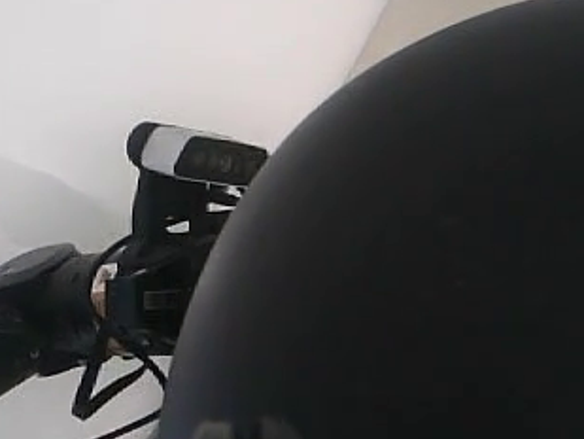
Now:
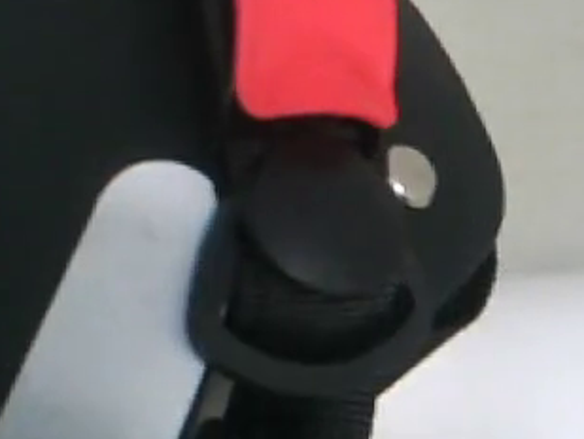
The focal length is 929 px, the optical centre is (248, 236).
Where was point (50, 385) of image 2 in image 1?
out of view
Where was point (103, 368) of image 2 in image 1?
out of view
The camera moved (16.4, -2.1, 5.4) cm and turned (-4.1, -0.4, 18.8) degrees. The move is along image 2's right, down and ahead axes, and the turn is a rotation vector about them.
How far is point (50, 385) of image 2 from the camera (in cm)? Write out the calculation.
In image 1: out of view, so can't triangulate
Depth by eye: about 10.5 cm
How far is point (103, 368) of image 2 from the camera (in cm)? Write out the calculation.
In image 1: out of view, so can't triangulate
Depth by eye: about 10.8 cm
